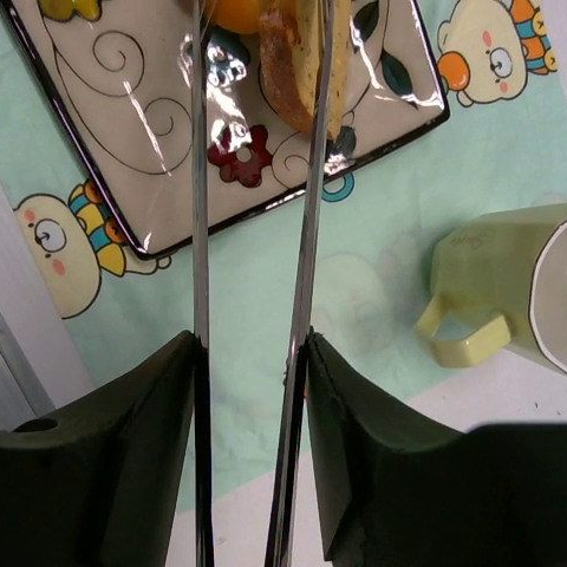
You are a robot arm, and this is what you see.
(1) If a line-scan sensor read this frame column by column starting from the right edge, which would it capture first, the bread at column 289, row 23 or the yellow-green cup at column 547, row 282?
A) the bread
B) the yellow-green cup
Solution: B
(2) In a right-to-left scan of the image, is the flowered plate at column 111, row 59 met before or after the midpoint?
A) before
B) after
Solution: B
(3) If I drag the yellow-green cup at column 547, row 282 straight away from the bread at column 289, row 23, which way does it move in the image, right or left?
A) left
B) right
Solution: B
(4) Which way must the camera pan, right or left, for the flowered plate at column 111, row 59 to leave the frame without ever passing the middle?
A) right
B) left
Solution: A
